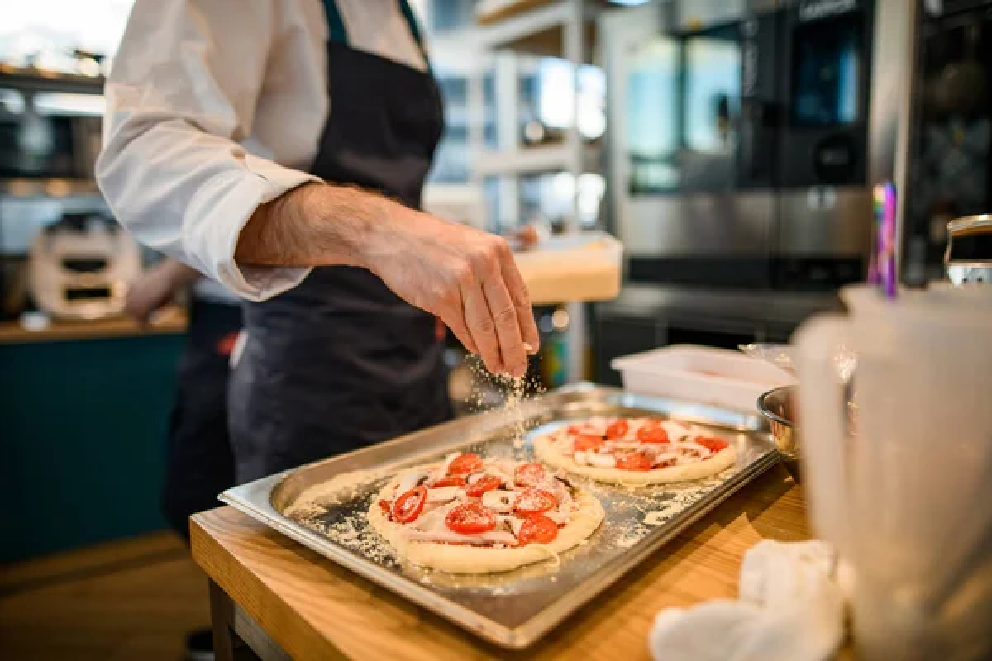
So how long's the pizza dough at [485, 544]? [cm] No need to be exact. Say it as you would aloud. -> twenty centimetres
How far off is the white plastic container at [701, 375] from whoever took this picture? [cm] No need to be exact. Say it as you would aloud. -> one hundred fifteen centimetres
